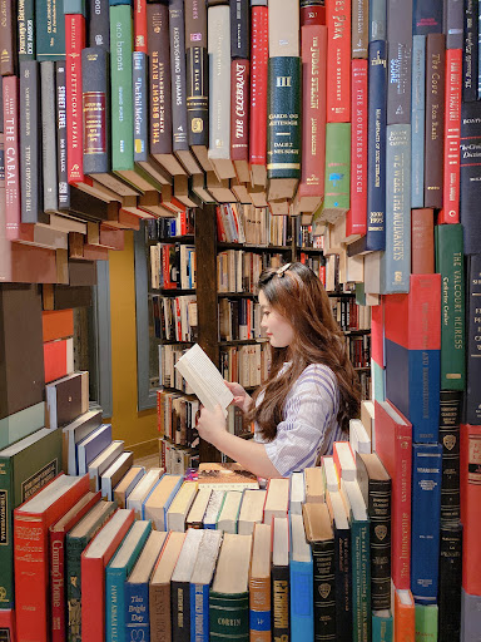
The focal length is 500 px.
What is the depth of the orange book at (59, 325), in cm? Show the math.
Edge pixels: (57, 310), (57, 339)
True size ≈ 7.1 cm
Apparent size = 339 − 310 = 29 px
Distance = focal length × true size / apparent size = 500 × 7.1 / 29 = 122.4 cm
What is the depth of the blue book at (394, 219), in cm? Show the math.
Edge pixels: (400, 123), (395, 293)
True size ≈ 26.9 cm
Apparent size = √((400 − 395)² + (293 − 123)²) = 170 px
Distance = focal length × true size / apparent size = 500 × 26.9 / 170 = 79.1 cm
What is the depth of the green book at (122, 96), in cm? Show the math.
Edge pixels: (121, 0), (123, 172)
True size ≈ 28.7 cm
Apparent size = √((123 − 121)² + (172 − 0)²) = 172 px
Distance = focal length × true size / apparent size = 500 × 28.7 / 172 = 83.4 cm
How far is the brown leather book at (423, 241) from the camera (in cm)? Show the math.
Edge pixels: (422, 208), (423, 274)
True size ≈ 10.5 cm
Apparent size = √((423 − 422)² + (274 − 208)²) = 66 px
Distance = focal length × true size / apparent size = 500 × 10.5 / 66 = 79.5 cm
